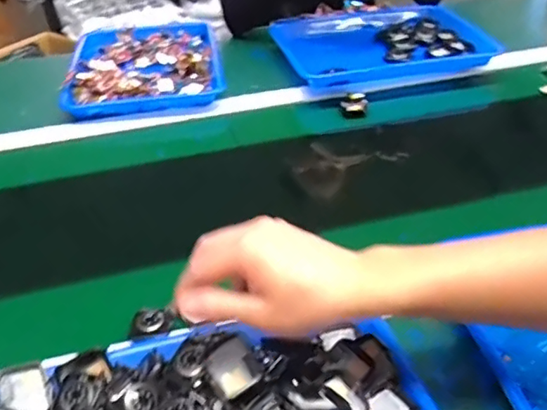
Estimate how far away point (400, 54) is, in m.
0.956
